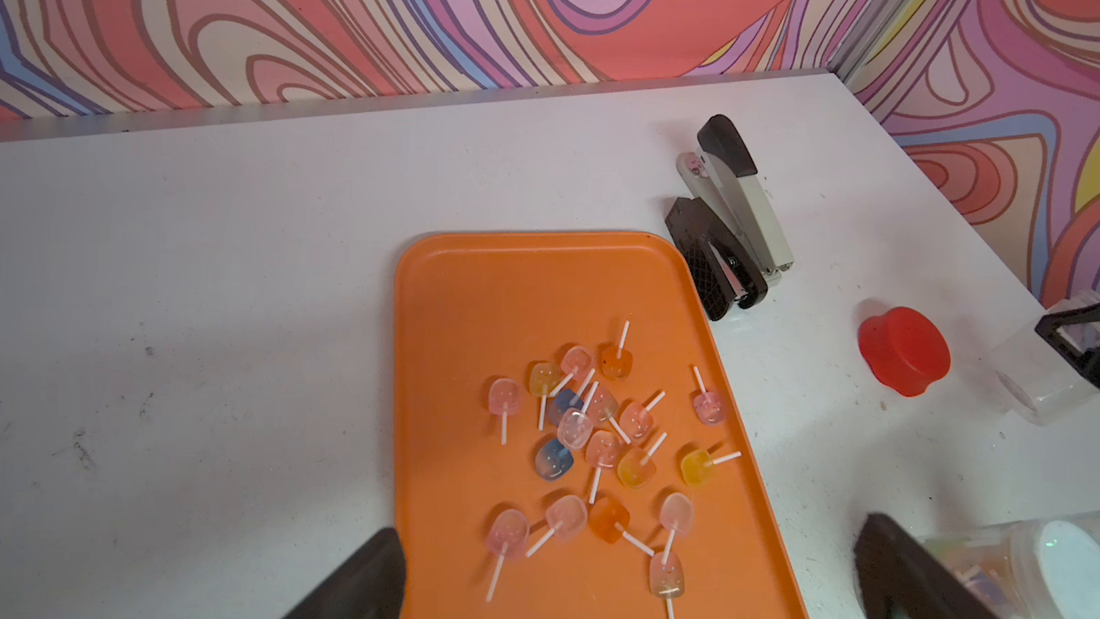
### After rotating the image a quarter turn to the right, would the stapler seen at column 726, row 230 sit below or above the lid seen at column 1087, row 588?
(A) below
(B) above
(B)

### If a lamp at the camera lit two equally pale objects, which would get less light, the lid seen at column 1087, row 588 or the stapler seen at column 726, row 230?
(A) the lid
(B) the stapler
(B)

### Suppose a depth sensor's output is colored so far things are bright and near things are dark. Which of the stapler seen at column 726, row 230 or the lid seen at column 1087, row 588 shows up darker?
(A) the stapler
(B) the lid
(B)

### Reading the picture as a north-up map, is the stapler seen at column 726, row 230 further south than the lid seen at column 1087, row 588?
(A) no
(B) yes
(A)

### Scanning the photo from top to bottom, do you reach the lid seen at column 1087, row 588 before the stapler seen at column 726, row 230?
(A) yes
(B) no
(B)

